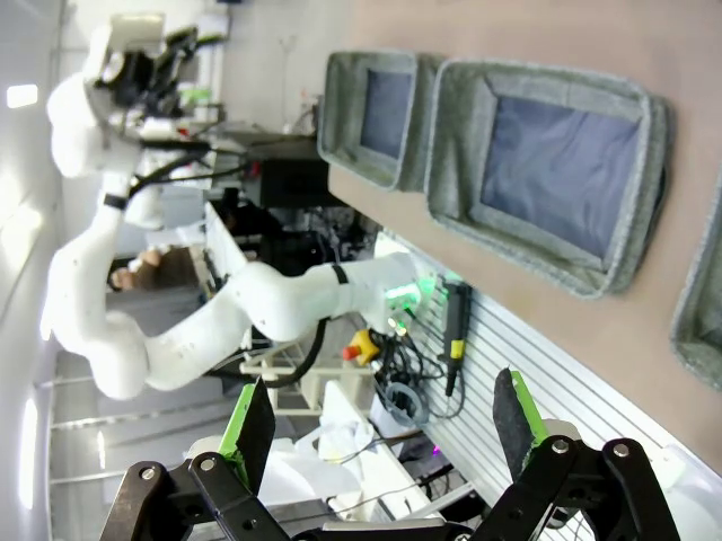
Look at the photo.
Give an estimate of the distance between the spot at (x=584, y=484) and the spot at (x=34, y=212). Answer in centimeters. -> about 495.8 cm
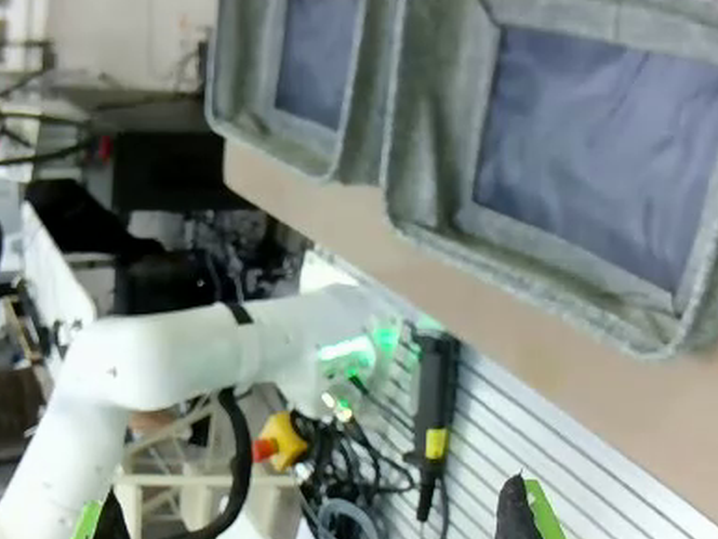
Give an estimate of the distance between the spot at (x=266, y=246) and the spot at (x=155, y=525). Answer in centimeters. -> about 118.6 cm
